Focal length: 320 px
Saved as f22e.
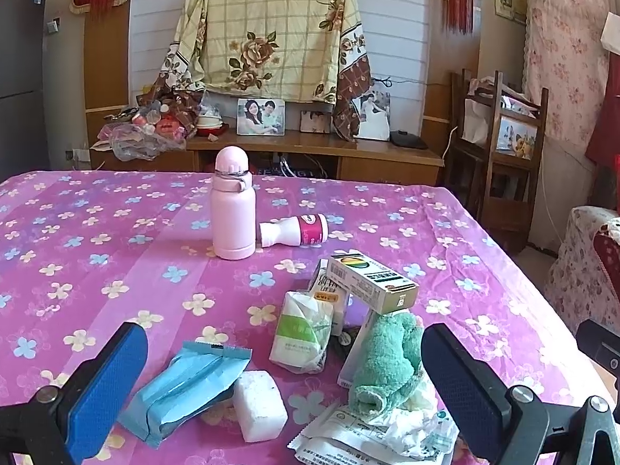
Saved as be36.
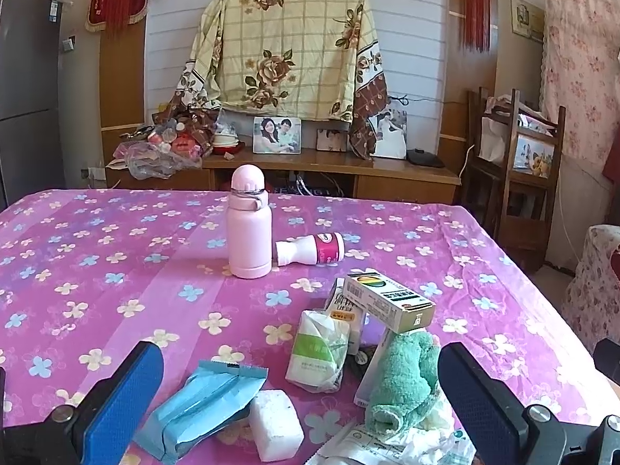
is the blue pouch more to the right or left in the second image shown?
Left.
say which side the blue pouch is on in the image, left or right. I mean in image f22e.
Left.
